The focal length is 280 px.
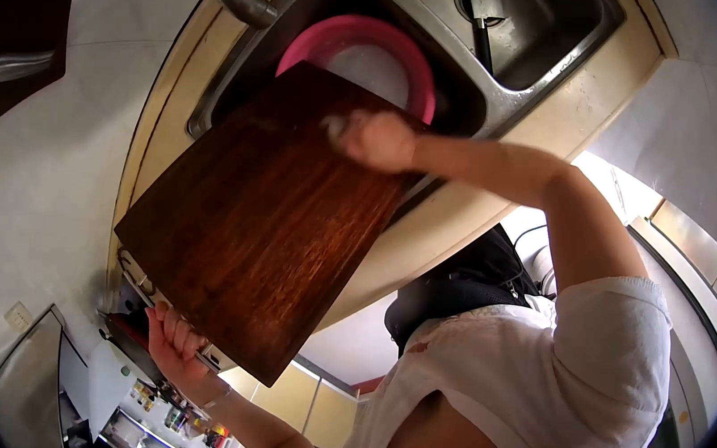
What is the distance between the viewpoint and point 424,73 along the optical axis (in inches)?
16.30

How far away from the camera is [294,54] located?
16.62 inches

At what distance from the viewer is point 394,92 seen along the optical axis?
1.532 ft

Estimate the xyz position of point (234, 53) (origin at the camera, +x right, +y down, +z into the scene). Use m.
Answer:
(-0.191, -0.259, 0.331)

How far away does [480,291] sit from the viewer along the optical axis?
385mm

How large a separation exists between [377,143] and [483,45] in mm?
328

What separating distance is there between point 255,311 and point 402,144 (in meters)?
0.266

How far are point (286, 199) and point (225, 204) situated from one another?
80 mm

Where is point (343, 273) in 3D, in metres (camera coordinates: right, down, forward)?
(-0.017, 0.058, 0.323)

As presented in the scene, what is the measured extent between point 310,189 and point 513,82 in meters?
0.427

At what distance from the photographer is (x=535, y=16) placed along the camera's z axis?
13.89 inches

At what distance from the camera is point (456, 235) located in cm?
39.9

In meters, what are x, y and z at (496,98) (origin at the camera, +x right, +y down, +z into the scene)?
(0.196, -0.173, 0.323)

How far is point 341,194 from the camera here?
0.357m

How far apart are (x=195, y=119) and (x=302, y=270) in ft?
1.099

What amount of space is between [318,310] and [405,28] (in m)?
0.434

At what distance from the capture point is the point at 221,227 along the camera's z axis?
0.310m

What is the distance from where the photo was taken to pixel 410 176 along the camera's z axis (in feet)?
1.291
